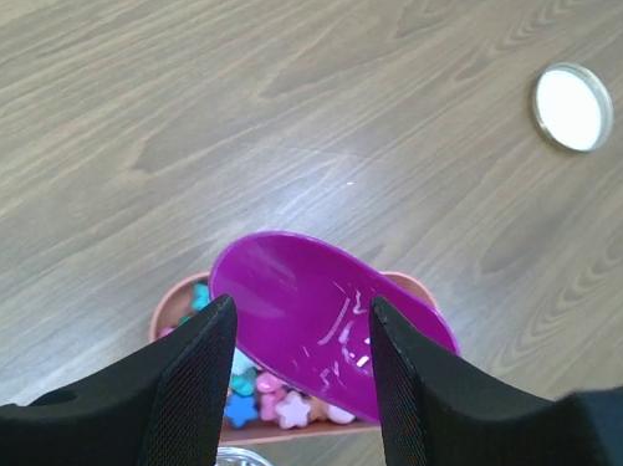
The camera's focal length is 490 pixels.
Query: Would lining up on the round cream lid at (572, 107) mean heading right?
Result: yes
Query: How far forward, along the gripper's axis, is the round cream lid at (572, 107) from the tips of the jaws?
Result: 12.0 in
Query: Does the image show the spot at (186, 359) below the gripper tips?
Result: yes
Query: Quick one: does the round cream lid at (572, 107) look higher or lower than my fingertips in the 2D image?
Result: higher
